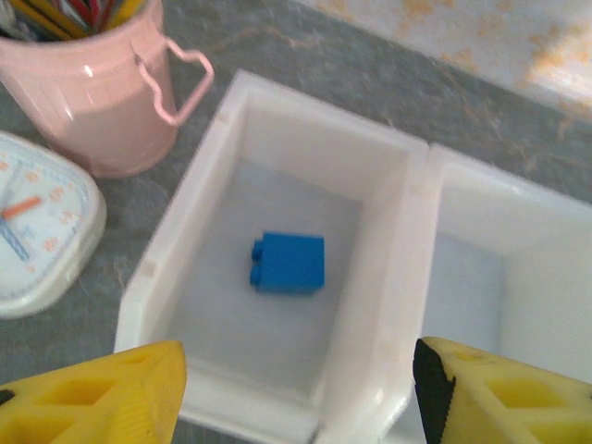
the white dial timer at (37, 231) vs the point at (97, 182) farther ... the point at (97, 182)
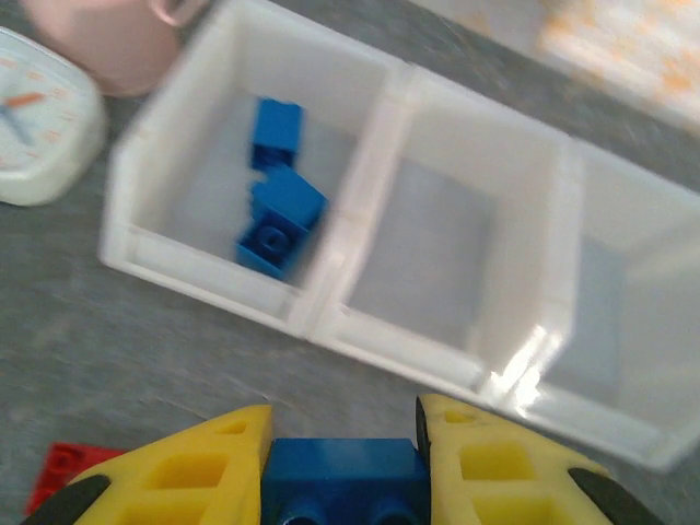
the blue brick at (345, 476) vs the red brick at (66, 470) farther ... the red brick
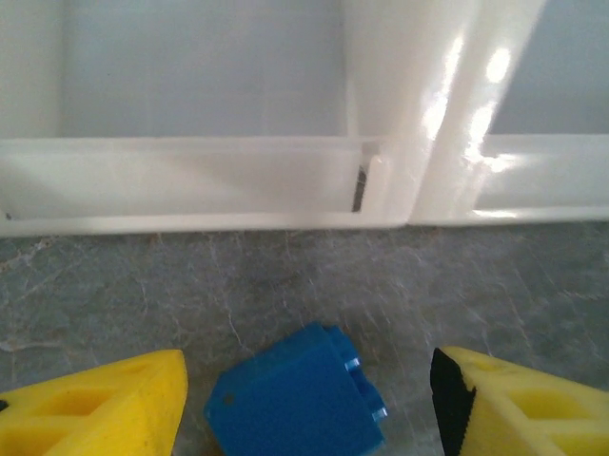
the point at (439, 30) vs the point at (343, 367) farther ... the point at (343, 367)
